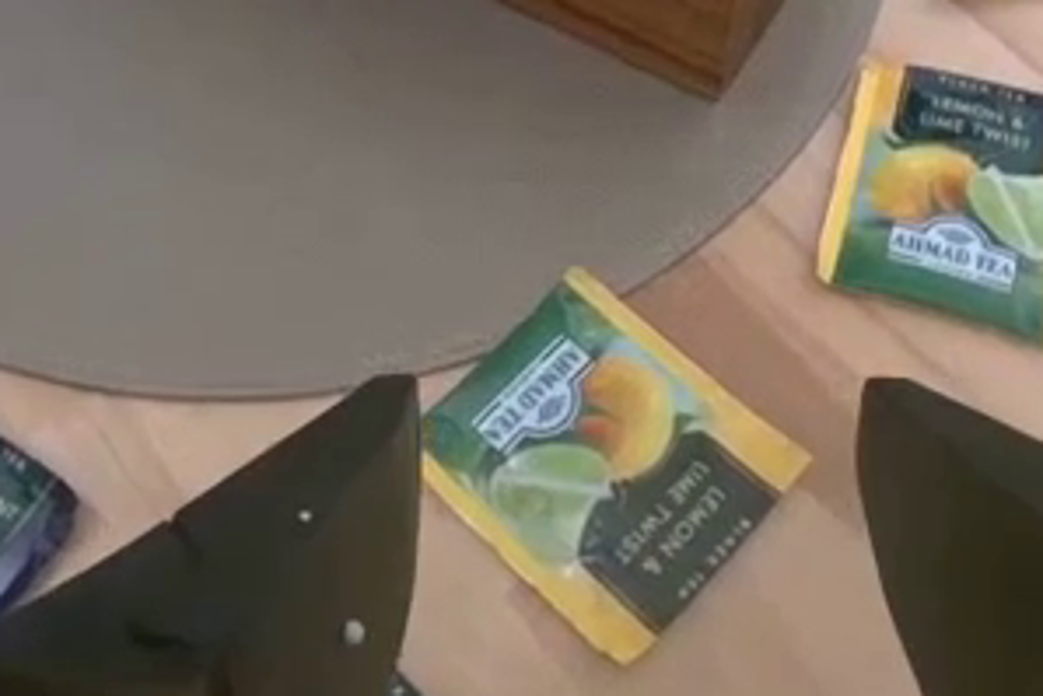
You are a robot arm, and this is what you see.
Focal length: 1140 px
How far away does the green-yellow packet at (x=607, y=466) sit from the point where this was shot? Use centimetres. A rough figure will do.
About 27 centimetres.

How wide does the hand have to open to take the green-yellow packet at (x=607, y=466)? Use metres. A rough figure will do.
About 0.07 metres.

